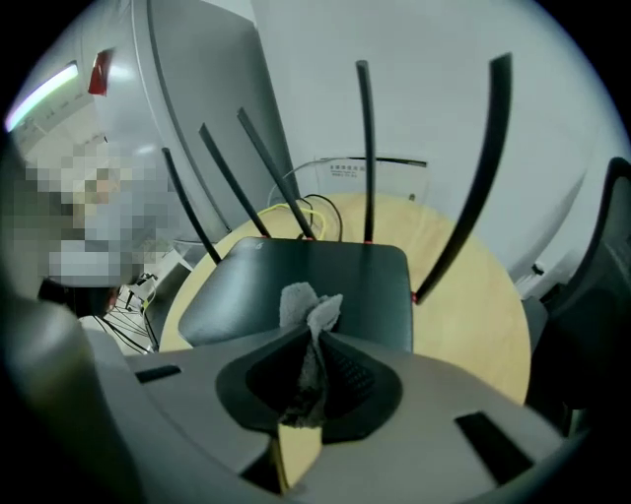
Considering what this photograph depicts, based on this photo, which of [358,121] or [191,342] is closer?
[191,342]

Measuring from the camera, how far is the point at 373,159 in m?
0.12

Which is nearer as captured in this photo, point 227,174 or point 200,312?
point 200,312

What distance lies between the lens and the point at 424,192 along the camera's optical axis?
11.89 inches

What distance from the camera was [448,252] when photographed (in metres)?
0.09

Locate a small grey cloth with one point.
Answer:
(310,313)

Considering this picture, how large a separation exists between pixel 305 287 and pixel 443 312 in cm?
16.7

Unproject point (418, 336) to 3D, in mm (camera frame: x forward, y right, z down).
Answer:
(129, 112, 95)

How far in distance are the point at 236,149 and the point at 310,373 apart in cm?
57.5

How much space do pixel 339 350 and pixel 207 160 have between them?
0.48m

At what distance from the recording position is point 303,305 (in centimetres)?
12.6

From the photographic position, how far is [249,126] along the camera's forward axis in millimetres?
130

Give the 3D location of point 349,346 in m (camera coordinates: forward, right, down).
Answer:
(0.079, 0.021, 0.058)

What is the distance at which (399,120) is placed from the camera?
0.25m

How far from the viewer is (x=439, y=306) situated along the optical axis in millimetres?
144

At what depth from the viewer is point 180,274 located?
63.0cm

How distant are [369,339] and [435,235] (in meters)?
0.23

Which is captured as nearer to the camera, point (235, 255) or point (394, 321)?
point (394, 321)
